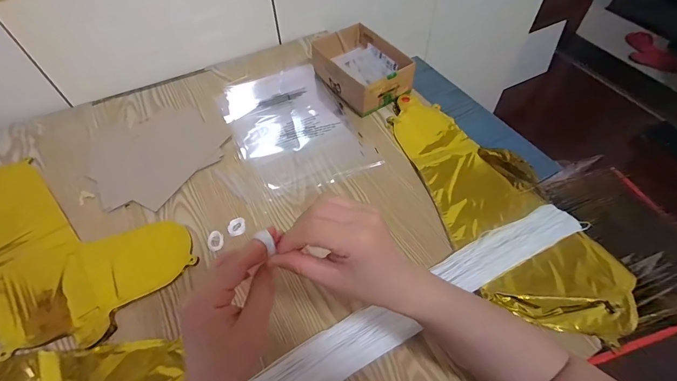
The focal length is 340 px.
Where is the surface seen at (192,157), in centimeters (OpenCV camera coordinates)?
(-26.1, -5.9, 59.6)

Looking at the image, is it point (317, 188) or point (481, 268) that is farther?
point (317, 188)

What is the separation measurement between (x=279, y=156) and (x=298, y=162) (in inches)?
1.43

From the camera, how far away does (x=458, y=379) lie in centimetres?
38.8

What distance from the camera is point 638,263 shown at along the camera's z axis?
632 millimetres

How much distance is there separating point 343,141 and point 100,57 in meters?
0.496

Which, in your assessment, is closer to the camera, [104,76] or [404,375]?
[404,375]

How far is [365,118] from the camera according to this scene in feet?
2.120

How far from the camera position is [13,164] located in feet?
1.930

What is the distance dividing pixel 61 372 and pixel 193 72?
59.7 cm

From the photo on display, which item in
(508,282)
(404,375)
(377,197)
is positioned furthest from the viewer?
(377,197)

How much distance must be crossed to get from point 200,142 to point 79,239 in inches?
9.50

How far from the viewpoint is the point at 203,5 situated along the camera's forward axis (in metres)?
0.673

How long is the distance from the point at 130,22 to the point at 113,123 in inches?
7.63

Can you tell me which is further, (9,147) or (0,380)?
(9,147)

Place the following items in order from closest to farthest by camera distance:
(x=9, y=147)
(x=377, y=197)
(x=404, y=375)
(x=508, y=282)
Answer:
(x=404, y=375) < (x=508, y=282) < (x=377, y=197) < (x=9, y=147)

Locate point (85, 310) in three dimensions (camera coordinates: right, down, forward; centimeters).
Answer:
(-32.7, 15.5, 43.1)

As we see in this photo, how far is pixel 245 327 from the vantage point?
0.236 metres

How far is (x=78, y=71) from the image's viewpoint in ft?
2.075

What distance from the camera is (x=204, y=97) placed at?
0.688 meters

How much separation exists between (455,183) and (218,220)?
1.240 feet

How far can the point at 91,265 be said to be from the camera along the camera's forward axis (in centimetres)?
47.4

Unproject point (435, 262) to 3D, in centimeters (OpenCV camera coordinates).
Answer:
(13.4, 10.0, 47.0)
